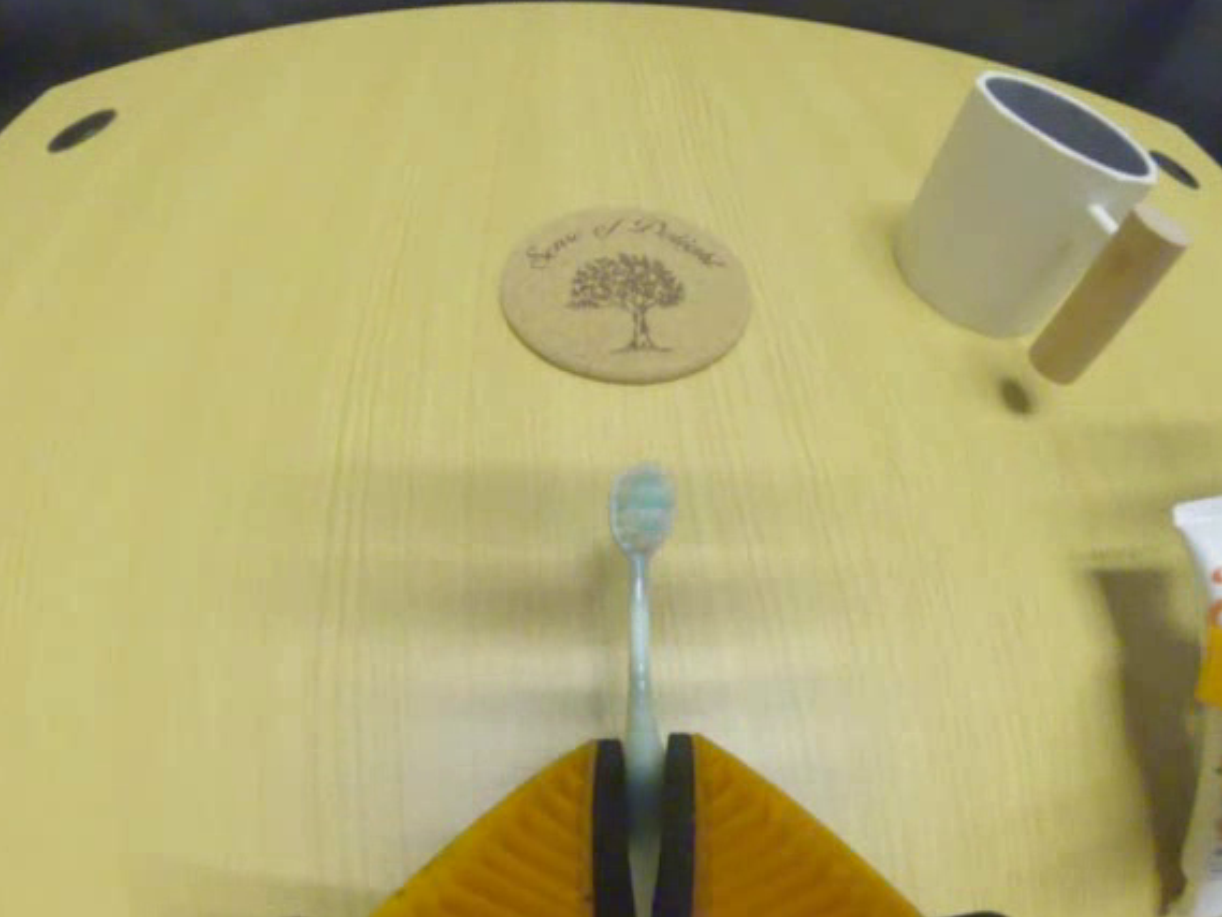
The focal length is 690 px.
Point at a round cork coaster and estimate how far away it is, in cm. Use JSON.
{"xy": [619, 282], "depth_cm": 24.9}
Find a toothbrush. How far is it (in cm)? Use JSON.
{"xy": [638, 507], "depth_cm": 17.6}
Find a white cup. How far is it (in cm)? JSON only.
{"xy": [1040, 181], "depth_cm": 18.7}
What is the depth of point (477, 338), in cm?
23.4
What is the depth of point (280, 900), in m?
0.137
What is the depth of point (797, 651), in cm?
18.8
